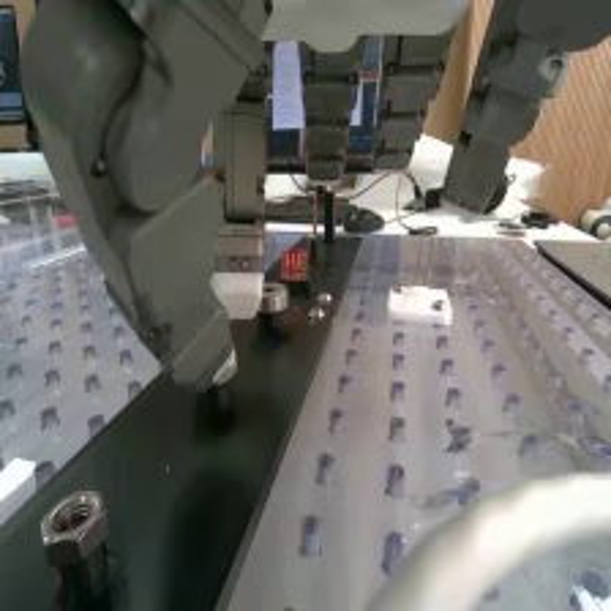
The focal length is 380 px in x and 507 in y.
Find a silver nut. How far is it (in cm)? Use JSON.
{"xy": [75, 527], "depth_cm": 9.0}
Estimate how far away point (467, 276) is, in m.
0.31
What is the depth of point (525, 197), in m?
1.07
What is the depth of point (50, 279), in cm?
32.5
